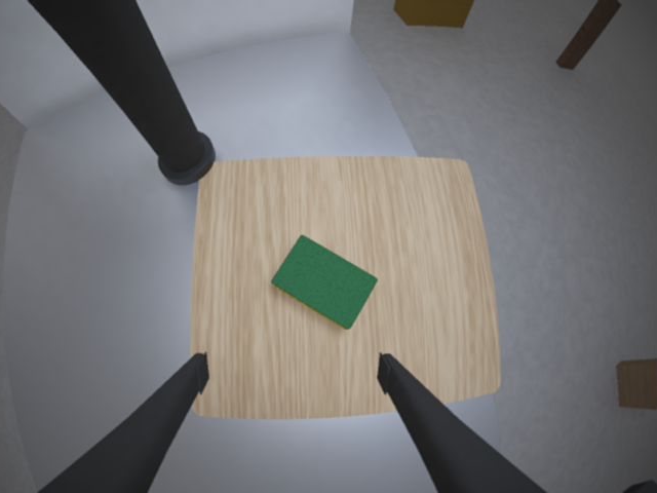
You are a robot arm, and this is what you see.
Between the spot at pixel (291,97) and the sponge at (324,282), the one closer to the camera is the sponge at (324,282).
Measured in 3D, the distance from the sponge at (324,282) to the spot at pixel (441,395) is 22.1 cm.
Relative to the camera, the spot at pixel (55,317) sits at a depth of 34.3 cm.
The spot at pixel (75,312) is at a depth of 35.0 cm.
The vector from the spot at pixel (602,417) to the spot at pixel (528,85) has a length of 225.2 cm.
